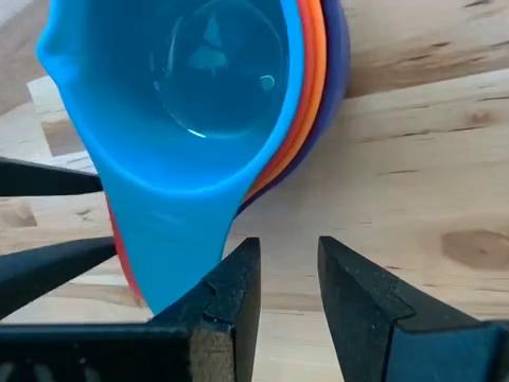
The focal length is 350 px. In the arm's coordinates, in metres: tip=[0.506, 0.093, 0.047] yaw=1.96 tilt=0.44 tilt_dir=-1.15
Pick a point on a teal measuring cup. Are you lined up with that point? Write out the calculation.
Teal measuring cup: at (174, 70)
Where the gripper would land: (331, 198)
Gap right in the image ≈ -0.057 m
Gap up in the image ≈ 0.053 m
Image right, in the arm's axes = (cos(yaw), sin(yaw)) = (cos(1.96), sin(1.96)) = (-0.379, 0.925)
Image up, in the arm's axes = (-sin(yaw), cos(yaw)) = (-0.925, -0.379)
Move = gap right · image right + gap up · image up = -0.057 · (-0.379, 0.925) + 0.053 · (-0.925, -0.379) = (-0.027, -0.073) m
New position = tip + move = (0.506, 0.093) + (-0.027, -0.073) = (0.479, 0.020) m
Distance to move = √((-0.027)² + (-0.073)²) = 0.078 m
Lined up (within 0.02 m)? 0.078 ≥ 0.02, so no
